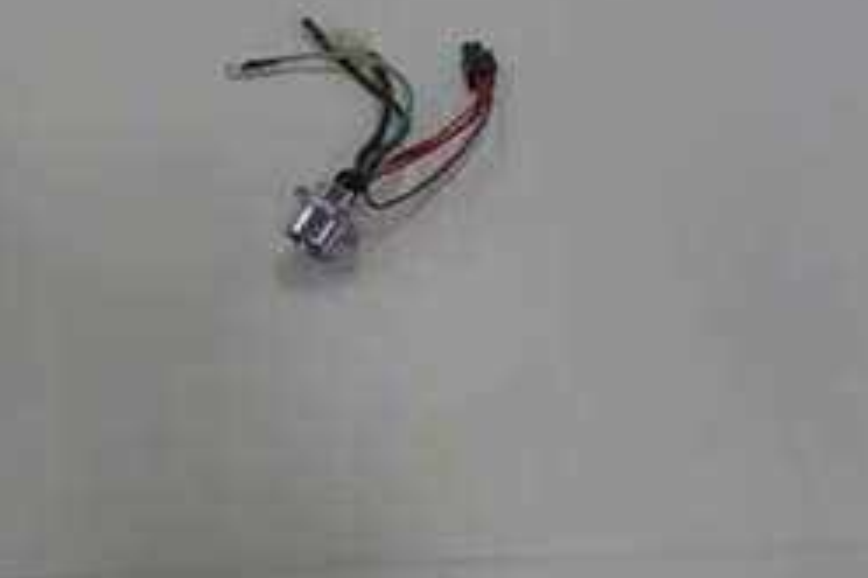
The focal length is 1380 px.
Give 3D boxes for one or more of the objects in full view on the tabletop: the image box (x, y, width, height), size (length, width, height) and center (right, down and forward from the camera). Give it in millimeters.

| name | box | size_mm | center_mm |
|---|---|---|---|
| wire harness connector | [231, 18, 269, 241] | [161, 128, 15] | [-23, -85, 691] |

